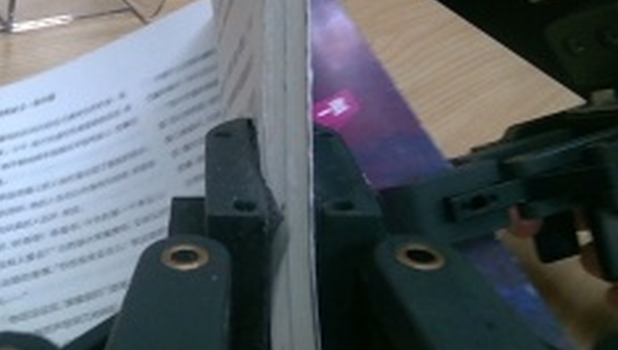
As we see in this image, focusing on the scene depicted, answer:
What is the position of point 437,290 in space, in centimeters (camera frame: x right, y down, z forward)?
(1.4, 1.3, 6.7)

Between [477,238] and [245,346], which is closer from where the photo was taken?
[245,346]

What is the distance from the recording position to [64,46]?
27.9cm

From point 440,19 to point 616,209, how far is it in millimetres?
318

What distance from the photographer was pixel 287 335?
0.08 metres

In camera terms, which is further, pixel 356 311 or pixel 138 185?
pixel 138 185

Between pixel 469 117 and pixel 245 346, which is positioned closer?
pixel 245 346

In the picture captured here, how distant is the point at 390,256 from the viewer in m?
0.07

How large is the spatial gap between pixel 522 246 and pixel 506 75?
0.19m

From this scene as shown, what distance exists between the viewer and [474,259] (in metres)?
0.20

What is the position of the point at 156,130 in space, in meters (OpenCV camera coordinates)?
(-0.064, -0.019, 0.231)

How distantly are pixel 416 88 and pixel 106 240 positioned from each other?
9.90 inches

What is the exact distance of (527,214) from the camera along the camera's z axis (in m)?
0.20

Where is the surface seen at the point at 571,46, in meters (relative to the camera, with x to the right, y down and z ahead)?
(0.108, -0.055, 0.256)

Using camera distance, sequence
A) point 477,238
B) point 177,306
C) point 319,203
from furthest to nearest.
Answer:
point 477,238 > point 319,203 > point 177,306

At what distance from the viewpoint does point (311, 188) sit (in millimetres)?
81

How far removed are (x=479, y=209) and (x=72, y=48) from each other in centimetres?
21.0

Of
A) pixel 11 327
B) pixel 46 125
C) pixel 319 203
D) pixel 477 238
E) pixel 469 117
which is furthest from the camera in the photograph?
pixel 469 117

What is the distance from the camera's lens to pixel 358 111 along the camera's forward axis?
22.2 cm

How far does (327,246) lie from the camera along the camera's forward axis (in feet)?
0.26

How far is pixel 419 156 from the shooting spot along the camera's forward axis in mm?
220

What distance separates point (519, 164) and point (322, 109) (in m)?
0.07

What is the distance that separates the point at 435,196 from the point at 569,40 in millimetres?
110
